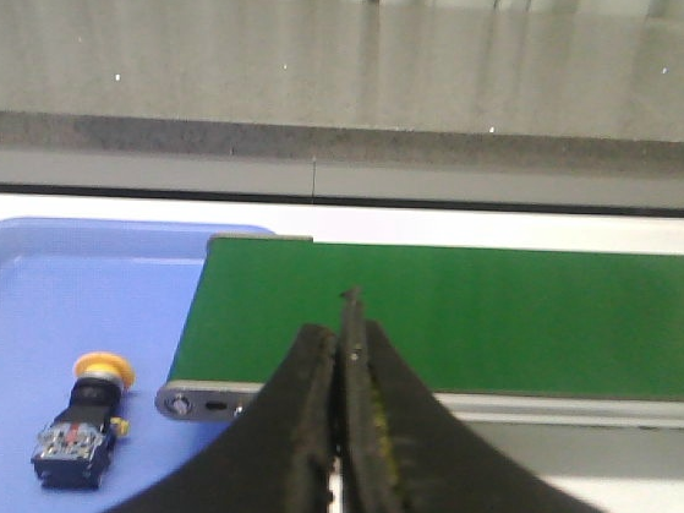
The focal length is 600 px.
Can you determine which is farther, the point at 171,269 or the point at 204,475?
the point at 171,269

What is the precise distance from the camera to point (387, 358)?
9.6 centimetres

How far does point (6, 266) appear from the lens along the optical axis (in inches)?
20.29

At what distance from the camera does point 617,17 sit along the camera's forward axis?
1.091 m

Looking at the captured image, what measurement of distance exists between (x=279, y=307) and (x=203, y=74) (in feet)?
1.316

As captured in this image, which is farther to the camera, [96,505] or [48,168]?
[48,168]

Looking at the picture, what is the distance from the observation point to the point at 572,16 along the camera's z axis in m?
1.080

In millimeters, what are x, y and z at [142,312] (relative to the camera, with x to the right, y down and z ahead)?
(-159, 45, 482)

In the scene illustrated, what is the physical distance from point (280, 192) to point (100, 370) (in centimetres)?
29.4

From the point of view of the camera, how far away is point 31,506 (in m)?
0.346

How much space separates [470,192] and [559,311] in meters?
0.246

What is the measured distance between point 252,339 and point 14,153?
38.3 centimetres

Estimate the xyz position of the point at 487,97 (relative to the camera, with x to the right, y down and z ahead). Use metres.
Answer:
(0.166, -0.182, 0.680)

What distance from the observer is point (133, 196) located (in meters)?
0.630

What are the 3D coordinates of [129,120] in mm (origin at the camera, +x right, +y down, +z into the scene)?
(-206, -131, 575)

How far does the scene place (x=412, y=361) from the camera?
36.5 centimetres

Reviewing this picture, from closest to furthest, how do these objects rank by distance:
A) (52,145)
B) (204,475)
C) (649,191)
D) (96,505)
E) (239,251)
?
(204,475), (96,505), (239,251), (52,145), (649,191)

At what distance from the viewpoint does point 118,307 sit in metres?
0.484

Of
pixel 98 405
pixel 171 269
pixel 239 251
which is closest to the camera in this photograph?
pixel 98 405

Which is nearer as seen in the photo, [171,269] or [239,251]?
[239,251]

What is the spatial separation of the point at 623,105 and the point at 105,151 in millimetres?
564

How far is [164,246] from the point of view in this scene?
0.531 meters

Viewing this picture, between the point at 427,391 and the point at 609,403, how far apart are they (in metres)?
0.304
